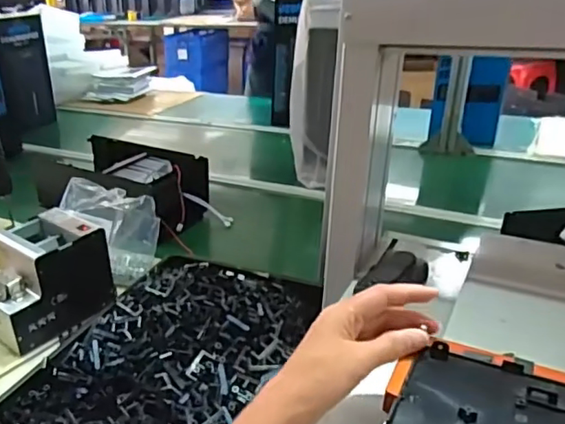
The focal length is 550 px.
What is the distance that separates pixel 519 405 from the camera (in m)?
0.41

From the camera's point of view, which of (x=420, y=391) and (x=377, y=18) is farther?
(x=377, y=18)

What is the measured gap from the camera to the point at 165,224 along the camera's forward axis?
3.508 ft

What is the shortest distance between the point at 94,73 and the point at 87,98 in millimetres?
160

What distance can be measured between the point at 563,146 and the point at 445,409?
134.3 cm

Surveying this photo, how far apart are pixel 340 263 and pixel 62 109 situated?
1778 mm

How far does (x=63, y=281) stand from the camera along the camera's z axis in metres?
0.78

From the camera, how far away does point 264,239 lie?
1.87 metres

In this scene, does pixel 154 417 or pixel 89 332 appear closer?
pixel 154 417

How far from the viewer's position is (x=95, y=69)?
2.29 meters

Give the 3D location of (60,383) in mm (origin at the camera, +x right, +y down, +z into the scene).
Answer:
(-272, 210, 627)

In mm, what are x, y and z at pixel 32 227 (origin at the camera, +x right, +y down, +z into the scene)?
(-408, 24, 848)

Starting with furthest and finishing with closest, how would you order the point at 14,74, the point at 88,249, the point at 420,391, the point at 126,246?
1. the point at 14,74
2. the point at 126,246
3. the point at 88,249
4. the point at 420,391

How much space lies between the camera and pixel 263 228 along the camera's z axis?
6.107 ft

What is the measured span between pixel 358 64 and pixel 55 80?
1.74 m

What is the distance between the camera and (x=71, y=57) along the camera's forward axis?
2185 millimetres

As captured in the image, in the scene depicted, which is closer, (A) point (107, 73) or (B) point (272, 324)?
(B) point (272, 324)

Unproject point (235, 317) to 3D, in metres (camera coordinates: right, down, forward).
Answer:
(-0.065, 0.143, 0.735)

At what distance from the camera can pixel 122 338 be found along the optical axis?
69.6cm

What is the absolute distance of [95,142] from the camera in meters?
1.32

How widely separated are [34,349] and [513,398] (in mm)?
637

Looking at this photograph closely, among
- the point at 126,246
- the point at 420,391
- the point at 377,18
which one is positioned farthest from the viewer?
the point at 126,246

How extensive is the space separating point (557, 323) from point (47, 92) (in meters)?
1.90
